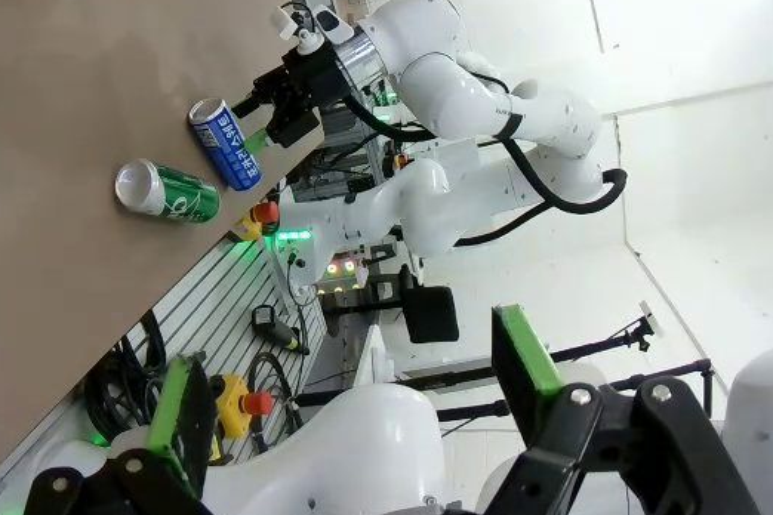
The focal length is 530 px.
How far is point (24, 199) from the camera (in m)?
0.385
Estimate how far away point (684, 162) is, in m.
4.379
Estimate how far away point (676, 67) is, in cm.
410.5
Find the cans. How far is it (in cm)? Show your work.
Position in the image: (227, 142)
Edge pixels: (206, 155), (243, 136)
Span in the image = √((243 - 206)² + (155 - 136)²) = 42 px
Real span ≈ 5.7 cm
Distance = focal length × real span / span in the image = 530 × 5.7 / 42 = 71.9 cm
